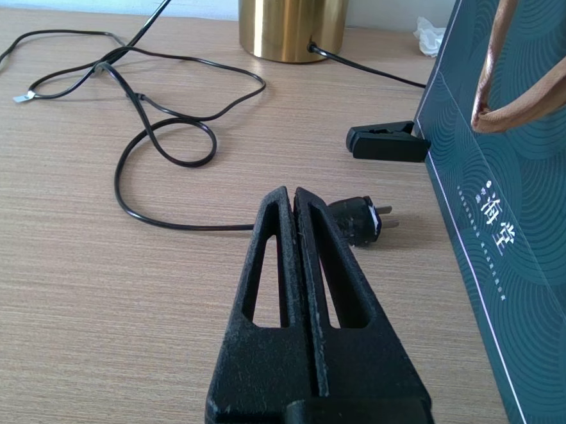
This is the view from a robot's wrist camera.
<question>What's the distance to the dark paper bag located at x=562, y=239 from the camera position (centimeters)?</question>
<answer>20 centimeters</answer>
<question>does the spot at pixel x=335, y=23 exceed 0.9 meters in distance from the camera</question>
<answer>no</answer>
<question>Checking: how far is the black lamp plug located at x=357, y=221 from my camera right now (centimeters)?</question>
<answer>30 centimeters</answer>
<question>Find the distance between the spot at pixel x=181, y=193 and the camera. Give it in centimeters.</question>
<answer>32 centimeters</answer>
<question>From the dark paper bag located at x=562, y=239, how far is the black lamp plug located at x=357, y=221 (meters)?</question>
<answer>0.13 meters</answer>
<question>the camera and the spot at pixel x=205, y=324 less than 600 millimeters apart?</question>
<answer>yes</answer>
